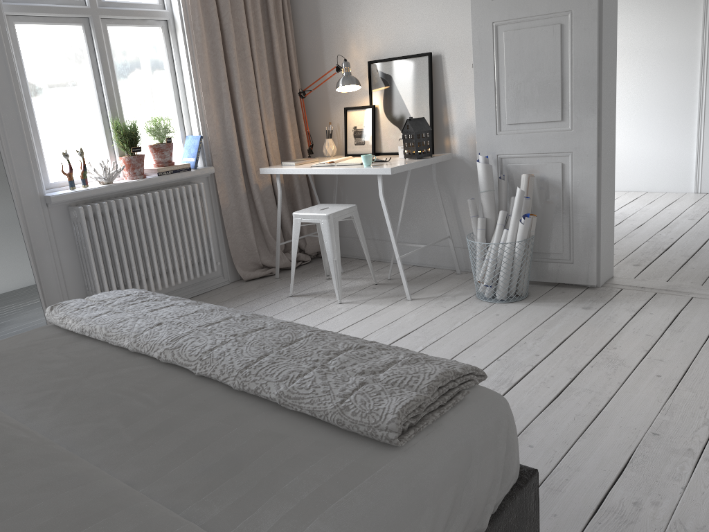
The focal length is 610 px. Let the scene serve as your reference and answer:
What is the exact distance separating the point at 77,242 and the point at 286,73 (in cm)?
189

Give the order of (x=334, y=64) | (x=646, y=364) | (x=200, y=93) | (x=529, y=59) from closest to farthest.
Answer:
(x=646, y=364), (x=529, y=59), (x=200, y=93), (x=334, y=64)

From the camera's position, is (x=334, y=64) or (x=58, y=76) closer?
(x=58, y=76)

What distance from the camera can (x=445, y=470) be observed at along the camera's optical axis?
1.12 m

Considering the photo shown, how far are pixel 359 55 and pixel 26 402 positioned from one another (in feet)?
10.9

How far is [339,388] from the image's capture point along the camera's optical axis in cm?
126

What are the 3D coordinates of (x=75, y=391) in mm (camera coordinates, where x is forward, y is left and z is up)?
(1465, 665, -303)

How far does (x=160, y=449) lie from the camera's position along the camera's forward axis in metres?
1.18

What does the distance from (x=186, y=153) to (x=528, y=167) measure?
2.16 meters

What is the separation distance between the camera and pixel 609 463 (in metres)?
1.91

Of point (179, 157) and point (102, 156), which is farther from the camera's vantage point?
point (179, 157)

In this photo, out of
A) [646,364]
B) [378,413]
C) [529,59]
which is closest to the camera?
[378,413]

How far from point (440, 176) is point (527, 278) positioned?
0.96 m

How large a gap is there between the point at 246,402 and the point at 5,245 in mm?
2382

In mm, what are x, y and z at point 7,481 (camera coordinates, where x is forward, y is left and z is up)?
(1030, 582, -364)

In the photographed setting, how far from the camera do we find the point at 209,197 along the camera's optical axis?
13.6 ft

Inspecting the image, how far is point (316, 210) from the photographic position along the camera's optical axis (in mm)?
3731

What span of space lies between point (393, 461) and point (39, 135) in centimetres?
307

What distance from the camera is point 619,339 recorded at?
2.79 m

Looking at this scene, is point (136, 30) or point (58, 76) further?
point (136, 30)

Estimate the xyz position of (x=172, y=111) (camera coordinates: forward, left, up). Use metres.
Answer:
(4.00, 1.19, 0.99)

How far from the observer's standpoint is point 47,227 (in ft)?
10.9

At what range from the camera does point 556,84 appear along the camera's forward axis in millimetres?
3268
